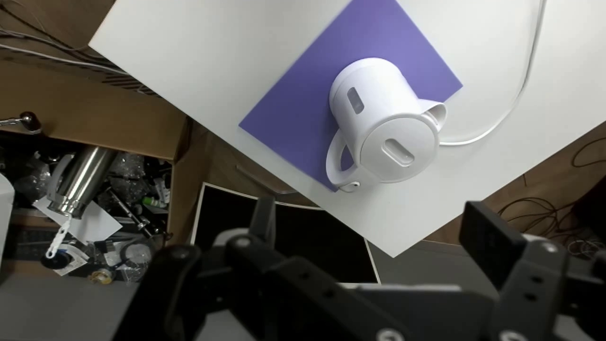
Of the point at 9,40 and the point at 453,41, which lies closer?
the point at 453,41

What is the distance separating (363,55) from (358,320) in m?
0.560

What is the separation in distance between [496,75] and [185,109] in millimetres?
555

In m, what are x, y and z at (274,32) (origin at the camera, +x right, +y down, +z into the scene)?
(-0.047, -0.218, 0.542)

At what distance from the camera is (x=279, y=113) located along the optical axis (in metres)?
0.627

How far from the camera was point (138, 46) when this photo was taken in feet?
1.755

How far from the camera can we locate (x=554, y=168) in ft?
5.870

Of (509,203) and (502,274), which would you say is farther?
(509,203)

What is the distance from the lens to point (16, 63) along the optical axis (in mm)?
1001

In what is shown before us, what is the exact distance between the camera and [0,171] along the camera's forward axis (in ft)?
3.084

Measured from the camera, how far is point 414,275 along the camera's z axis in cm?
178.1

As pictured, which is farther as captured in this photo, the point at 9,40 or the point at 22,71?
the point at 9,40

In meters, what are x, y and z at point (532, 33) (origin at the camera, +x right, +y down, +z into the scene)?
(0.382, -0.233, 0.585)

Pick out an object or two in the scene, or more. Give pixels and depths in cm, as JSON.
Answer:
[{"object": "cardboard box", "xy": [178, 189], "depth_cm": 105.0}]

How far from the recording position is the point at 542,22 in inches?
22.59

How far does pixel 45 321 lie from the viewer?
3.419 ft

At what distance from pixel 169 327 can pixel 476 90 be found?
0.682 metres

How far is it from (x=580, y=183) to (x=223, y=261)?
7.587 ft
